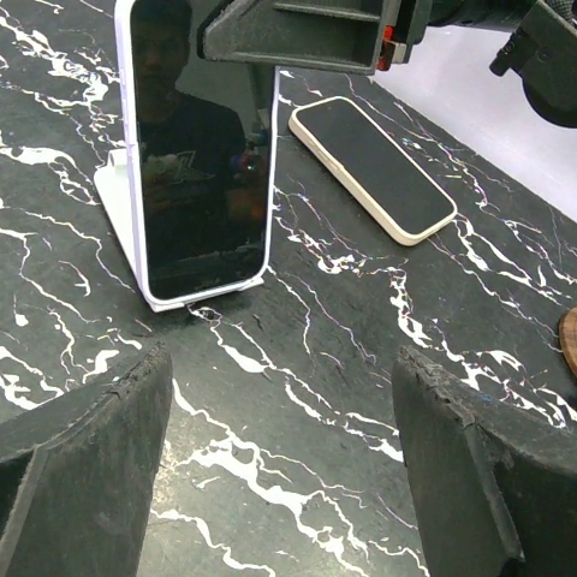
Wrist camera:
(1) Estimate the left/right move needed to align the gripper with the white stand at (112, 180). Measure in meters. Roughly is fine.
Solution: Left 0.11 m.
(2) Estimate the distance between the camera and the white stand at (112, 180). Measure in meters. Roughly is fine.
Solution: 0.33 m.
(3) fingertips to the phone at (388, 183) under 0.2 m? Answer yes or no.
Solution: No.
